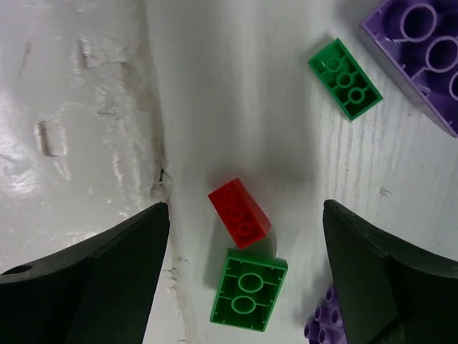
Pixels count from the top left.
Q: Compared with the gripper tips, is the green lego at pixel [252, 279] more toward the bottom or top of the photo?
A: bottom
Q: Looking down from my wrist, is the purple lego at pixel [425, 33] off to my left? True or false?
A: false
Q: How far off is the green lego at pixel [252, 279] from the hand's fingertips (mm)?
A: 44 millimetres
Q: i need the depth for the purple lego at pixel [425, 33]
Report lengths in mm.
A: 116 millimetres
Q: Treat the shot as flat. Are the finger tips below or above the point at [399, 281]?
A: above
